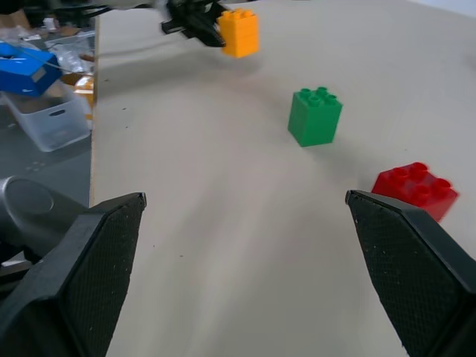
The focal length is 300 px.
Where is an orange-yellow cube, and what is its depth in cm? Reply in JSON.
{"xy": [239, 24], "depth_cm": 31.4}
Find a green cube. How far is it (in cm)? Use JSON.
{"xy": [316, 109], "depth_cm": 23.6}
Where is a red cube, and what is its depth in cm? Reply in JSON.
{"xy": [410, 184], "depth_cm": 17.0}
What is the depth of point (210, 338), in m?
0.14
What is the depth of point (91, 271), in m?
0.06
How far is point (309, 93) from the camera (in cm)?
24.5
